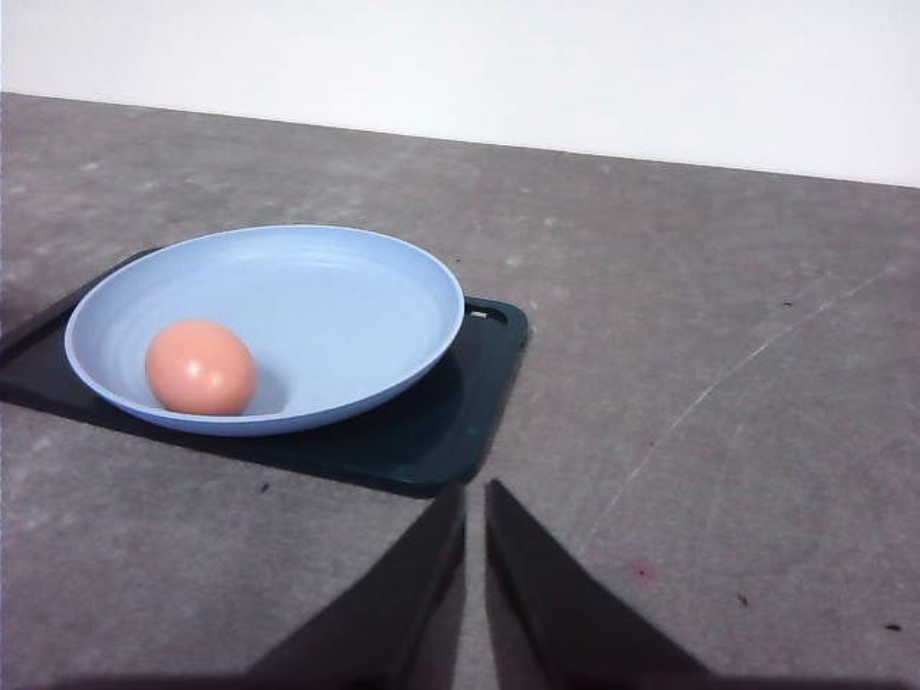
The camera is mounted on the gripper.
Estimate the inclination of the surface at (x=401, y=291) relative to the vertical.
~67 degrees.

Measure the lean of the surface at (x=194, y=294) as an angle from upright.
~71 degrees.

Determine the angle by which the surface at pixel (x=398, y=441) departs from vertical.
~88 degrees.

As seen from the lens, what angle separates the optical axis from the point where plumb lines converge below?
~56 degrees.

